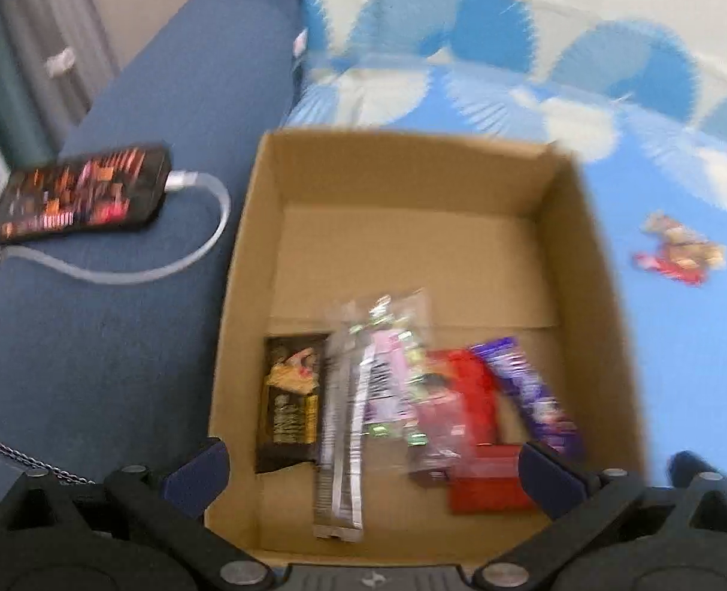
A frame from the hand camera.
Checking the point at (370, 475) against the point at (79, 504), the one with less depth is the point at (79, 504).
Checking the point at (430, 535) against the box at (406, 168), the one with less depth is the point at (430, 535).
Checking the point at (708, 55) against the point at (123, 418), the one with less depth is the point at (123, 418).
The distance from the camera to the point at (514, 374) is 14 in.
The estimated distance from the box at (406, 168) to the point at (514, 374) is 8 in.
From where the picture was taken, the point at (412, 378) is about 14 in away.
